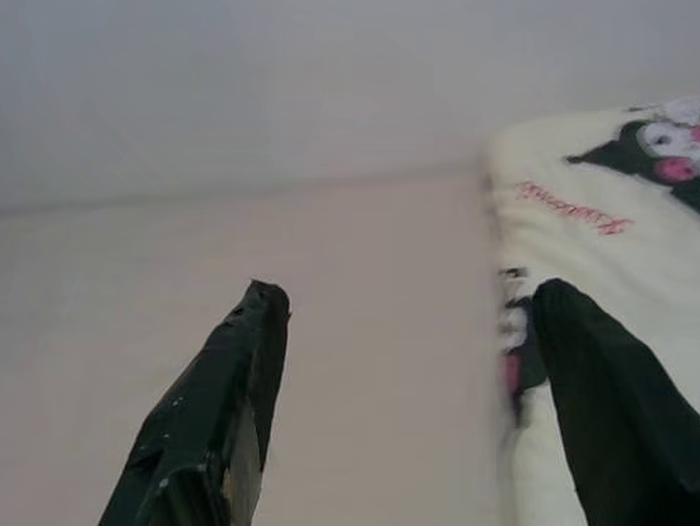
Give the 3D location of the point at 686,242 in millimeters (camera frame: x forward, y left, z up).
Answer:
(612, -402, 24)

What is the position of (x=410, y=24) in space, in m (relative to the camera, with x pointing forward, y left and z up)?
(0.813, -0.096, 0.376)

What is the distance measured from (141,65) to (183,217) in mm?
263

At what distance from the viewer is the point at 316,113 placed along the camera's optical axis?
0.89 metres

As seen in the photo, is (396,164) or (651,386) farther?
(396,164)

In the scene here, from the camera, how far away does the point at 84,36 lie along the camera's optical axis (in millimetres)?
850

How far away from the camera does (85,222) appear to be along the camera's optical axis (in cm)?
99.3

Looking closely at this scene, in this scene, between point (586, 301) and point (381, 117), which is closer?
point (586, 301)

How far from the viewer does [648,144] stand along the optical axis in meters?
0.74

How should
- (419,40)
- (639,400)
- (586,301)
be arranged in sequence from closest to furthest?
(639,400)
(586,301)
(419,40)

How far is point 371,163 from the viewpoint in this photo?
0.94 meters

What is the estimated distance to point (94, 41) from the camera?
85.2 cm

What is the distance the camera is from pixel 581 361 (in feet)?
0.28

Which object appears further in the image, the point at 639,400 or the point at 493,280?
the point at 493,280

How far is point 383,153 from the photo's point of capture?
924mm

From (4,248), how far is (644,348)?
113.1 centimetres

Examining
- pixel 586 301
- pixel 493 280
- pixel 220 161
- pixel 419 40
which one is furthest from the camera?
pixel 220 161

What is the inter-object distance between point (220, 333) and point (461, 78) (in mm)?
850

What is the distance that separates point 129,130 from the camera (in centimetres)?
93.2

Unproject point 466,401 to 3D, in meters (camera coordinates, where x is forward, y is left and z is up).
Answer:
(0.555, -0.124, -0.148)

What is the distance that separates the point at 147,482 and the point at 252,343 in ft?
0.08

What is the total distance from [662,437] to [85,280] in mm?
914

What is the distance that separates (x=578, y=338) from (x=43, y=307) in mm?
904
